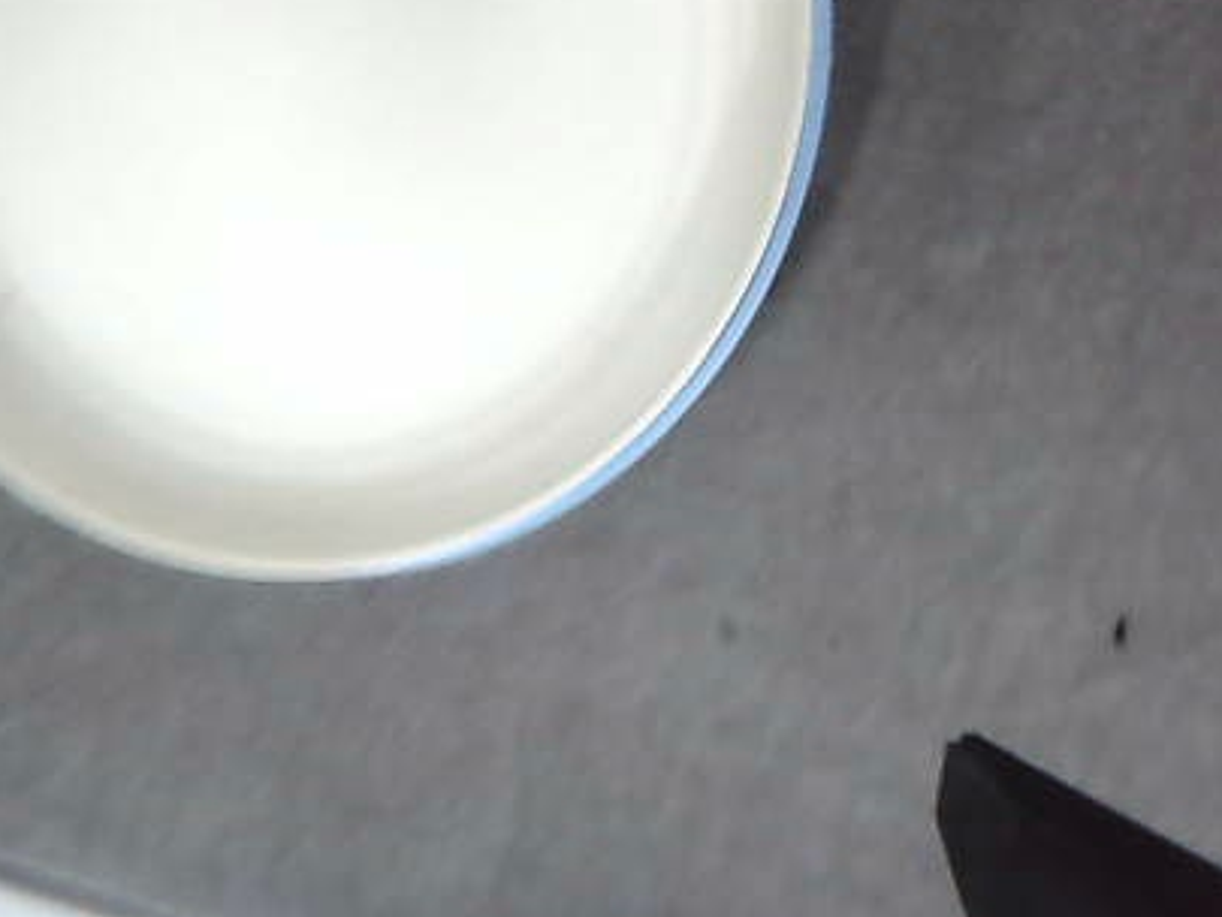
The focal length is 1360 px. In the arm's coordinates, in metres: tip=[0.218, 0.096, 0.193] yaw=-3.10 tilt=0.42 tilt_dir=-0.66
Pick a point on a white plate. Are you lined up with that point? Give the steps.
White plate: pixel (300, 134)
Where the gripper would land: (704, 521)
Error right in the image ≈ -0.086 m
Error up in the image ≈ 0.081 m
Image right, in the arm's axes = (cos(yaw), sin(yaw)) = (cos(-3.10), sin(-3.10)) = (-0.999, -0.042)
Image up, in the arm's axes = (-sin(yaw), cos(yaw)) = (0.042, -0.999)
Move = error right · image right + error up · image up = -0.086 · (-0.999, -0.042) + 0.081 · (0.042, -0.999) = (0.089, -0.077) m
New position = tip + move = (0.218, 0.096) + (0.089, -0.077) = (0.307, 0.019) m
Distance to move = √(0.089² + (-0.077)²) = 0.118 m
Lined up (within 0.02 m)? 0.118 ≥ 0.02, so no
